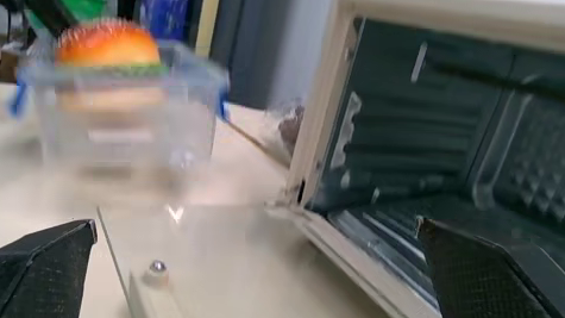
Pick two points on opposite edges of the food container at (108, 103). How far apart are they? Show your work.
Actual size ≈ 13.9 cm
Endpoints: (33, 102), (221, 106)
Size in pixels = √((221 - 33)² + (106 - 102)²) = 188 px
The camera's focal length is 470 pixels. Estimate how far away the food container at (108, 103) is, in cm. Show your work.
Depth = focal length · actual size / size in pixels = 470 · 13.9 / 188 = 34.8 cm
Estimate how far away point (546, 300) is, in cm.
6.4
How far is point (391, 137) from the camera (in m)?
0.361
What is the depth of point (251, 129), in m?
0.638
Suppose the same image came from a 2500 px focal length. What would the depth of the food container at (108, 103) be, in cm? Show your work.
Depth = focal length · actual size / size in pixels = 2500 · 13.9 / 188 = 184.8 cm
